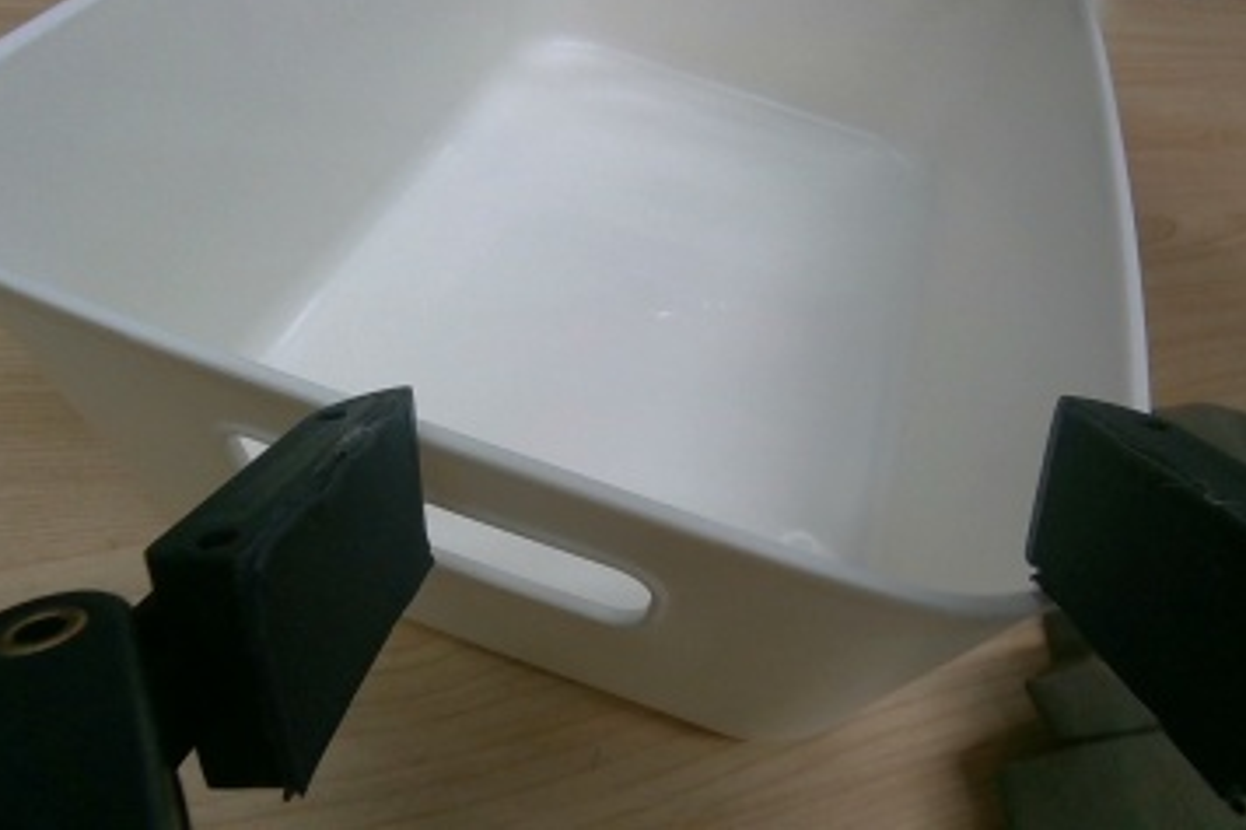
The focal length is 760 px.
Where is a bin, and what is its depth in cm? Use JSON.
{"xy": [652, 323], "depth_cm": 24.5}
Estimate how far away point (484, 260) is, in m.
0.250
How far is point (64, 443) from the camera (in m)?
0.189
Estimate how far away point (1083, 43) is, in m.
0.213
